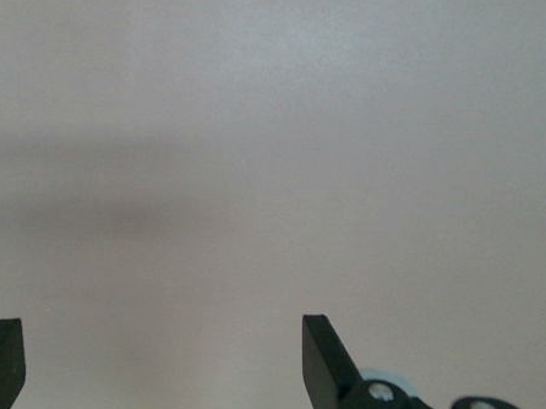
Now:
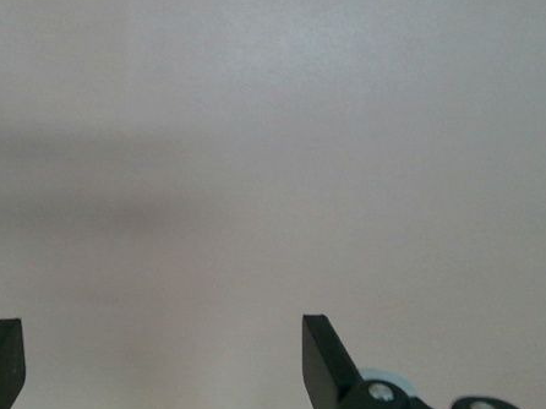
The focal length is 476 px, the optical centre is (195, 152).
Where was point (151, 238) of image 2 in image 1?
[151, 238]
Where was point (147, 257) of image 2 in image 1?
[147, 258]
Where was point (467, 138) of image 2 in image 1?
[465, 139]
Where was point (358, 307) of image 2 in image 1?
[357, 308]
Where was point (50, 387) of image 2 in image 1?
[51, 388]
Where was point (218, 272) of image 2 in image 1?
[218, 272]
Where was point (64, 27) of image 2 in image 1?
[64, 29]
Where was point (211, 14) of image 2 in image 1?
[210, 15]
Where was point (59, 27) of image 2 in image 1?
[59, 29]
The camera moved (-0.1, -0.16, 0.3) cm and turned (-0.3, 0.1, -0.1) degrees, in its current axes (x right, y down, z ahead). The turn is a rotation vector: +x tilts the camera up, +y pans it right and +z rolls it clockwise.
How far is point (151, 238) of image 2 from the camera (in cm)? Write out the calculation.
Same point in image 1: (151, 238)
Lens distortion: small
Corrected for the turn = (151, 238) rotated by (0.3, -0.1, 0.1) degrees = (150, 235)
Disparity in y = 235 - 238 = -3 px, too small to triangulate
Depth by eye ≈ 63.5 cm
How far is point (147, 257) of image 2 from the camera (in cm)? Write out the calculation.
Same point in image 1: (147, 258)
Lens distortion: small
Corrected for the turn = (147, 258) rotated by (0.3, -0.1, 0.1) degrees = (146, 255)
Disparity in y = 255 - 257 = -2 px, too small to triangulate
Depth by eye ≈ 63.9 cm
